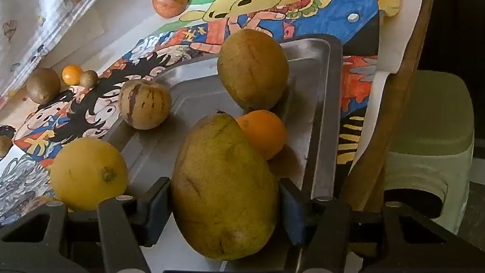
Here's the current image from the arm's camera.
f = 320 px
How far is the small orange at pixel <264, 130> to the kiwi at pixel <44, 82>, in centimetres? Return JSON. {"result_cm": 37.2}
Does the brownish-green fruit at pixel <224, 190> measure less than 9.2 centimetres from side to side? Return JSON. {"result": true}
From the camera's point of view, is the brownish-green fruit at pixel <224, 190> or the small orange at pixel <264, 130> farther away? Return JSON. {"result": "small orange"}
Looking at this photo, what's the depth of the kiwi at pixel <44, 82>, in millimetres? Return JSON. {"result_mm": 414}
